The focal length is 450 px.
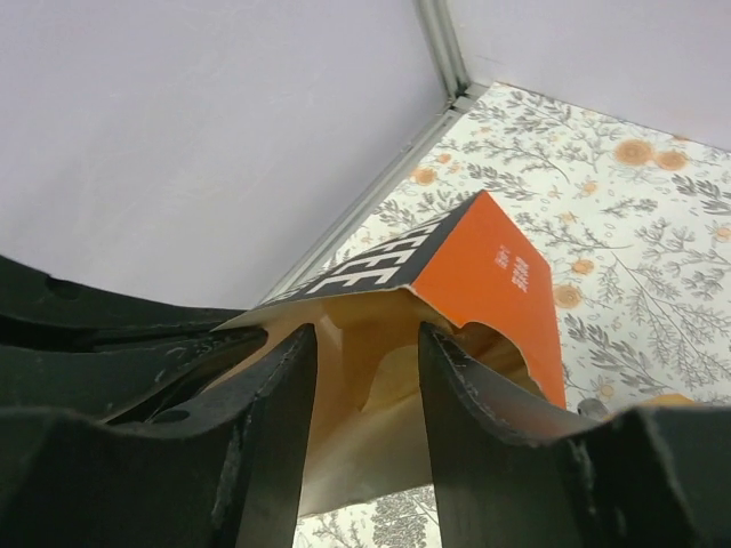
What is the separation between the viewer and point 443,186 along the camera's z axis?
611mm

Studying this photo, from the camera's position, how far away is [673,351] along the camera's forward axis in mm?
413

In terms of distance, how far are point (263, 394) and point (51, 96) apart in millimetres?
458

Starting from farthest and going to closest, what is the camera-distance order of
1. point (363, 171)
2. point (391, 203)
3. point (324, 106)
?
1. point (363, 171)
2. point (391, 203)
3. point (324, 106)

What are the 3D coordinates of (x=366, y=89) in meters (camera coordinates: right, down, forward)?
(-0.006, -0.265, 0.625)

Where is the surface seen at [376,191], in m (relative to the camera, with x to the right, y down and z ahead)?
(0.010, -0.133, 0.680)

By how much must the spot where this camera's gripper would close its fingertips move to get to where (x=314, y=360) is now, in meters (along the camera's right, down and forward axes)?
(-0.015, 0.006, -0.010)

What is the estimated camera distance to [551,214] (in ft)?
1.73

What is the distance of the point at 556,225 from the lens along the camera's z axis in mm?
519

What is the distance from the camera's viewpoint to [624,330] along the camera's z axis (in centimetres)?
43.8

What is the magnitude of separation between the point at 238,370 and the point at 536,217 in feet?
1.49

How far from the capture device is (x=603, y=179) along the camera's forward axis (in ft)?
1.71

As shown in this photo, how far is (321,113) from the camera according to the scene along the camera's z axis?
0.60 metres

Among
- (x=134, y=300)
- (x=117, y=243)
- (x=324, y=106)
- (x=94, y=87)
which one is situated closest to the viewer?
(x=134, y=300)

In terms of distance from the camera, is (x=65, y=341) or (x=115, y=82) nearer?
(x=65, y=341)

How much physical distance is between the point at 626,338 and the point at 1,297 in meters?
0.48

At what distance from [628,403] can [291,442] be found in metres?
0.41

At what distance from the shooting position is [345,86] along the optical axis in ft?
1.97

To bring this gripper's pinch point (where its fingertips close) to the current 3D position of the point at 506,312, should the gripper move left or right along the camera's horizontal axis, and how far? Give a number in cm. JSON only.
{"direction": "right", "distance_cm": 4.7}

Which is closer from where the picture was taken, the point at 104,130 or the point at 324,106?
the point at 104,130

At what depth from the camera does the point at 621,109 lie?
54.1 cm

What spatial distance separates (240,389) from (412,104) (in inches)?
26.83

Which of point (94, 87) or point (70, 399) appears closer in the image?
point (70, 399)

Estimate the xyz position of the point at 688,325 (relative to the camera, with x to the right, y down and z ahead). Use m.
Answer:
(0.300, 0.044, 0.418)

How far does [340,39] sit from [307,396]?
0.55 meters

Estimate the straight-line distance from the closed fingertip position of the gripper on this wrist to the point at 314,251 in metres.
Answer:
0.56

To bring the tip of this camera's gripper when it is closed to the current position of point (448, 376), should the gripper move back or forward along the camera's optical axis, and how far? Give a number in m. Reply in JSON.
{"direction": "back", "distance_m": 0.052}
